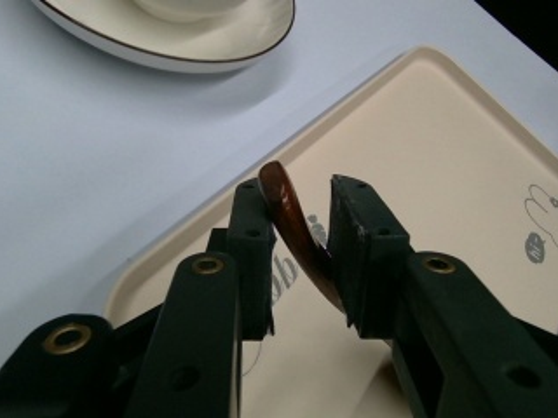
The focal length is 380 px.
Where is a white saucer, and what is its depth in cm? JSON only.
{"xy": [217, 44], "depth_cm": 24.8}
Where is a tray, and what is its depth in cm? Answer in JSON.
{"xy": [492, 204], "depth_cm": 29.7}
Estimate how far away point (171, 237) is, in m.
0.170
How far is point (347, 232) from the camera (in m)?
0.091
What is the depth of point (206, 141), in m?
0.219
